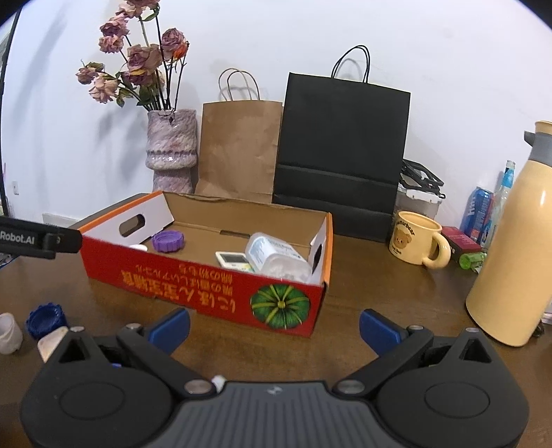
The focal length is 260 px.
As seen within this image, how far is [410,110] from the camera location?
1.747 ft

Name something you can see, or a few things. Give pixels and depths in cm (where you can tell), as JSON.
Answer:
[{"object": "tall cream flask", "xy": [512, 248]}, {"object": "yellow mug", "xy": [417, 237], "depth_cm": 43.2}, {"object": "blue can", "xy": [478, 214], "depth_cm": 51.8}]

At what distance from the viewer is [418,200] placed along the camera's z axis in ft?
1.627

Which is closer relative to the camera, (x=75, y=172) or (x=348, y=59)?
(x=348, y=59)

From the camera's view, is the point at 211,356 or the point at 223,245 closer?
the point at 211,356

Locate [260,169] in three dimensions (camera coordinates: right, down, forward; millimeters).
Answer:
(-36, -125, 585)

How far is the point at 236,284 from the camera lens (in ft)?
0.808

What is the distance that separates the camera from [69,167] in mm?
800

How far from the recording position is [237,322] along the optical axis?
268 mm

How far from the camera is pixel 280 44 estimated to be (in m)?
0.540

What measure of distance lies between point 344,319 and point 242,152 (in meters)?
0.437

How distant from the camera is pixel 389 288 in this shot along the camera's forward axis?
36.3 cm

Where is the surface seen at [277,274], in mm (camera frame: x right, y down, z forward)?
(1, 60, 304)

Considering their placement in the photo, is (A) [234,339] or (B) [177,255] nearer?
(A) [234,339]

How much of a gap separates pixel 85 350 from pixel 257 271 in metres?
0.259

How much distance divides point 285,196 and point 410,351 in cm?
49.4

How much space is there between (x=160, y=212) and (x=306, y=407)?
488 mm

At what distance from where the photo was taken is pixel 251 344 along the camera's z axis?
0.797 feet
